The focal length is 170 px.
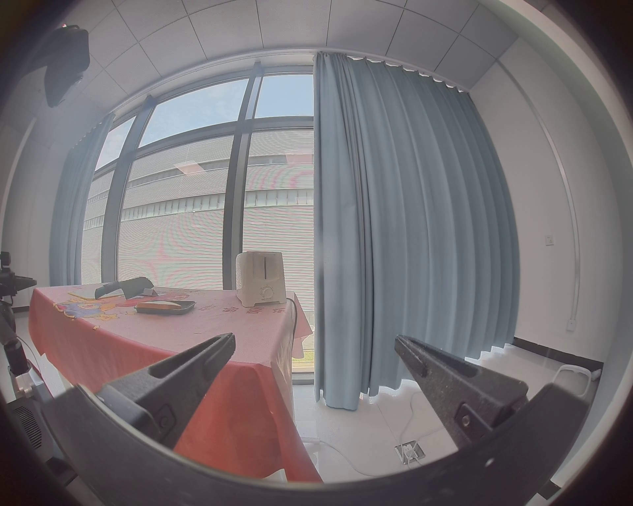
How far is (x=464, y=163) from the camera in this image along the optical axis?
3.283ft

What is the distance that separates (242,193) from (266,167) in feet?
0.833

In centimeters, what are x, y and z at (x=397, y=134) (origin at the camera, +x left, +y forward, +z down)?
(-57.5, 98.7, -83.6)

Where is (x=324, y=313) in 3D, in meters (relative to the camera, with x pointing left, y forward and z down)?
(-0.043, 0.867, 0.320)

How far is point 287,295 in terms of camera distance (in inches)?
23.44

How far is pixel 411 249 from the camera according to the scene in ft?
3.088

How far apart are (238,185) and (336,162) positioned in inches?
26.36

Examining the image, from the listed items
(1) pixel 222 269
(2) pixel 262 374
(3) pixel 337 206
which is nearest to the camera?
(2) pixel 262 374

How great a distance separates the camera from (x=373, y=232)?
0.923 metres

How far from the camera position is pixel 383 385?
909 mm

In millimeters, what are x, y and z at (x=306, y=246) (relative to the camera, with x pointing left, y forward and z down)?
(62, 1099, -39)

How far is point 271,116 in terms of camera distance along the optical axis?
3.771 feet

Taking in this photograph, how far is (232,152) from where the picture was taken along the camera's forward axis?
1.038 meters

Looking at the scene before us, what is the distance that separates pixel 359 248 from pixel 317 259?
228mm

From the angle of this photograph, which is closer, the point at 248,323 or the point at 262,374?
the point at 262,374

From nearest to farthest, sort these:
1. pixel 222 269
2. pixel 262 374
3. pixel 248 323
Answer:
pixel 262 374, pixel 248 323, pixel 222 269

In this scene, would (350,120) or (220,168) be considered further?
(220,168)

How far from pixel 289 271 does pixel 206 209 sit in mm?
762

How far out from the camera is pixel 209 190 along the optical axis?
1.094m

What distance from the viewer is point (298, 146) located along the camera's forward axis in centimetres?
113.7

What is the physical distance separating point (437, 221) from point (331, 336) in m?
0.971

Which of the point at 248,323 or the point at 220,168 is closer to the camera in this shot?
the point at 248,323

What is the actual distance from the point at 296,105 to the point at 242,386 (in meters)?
1.735
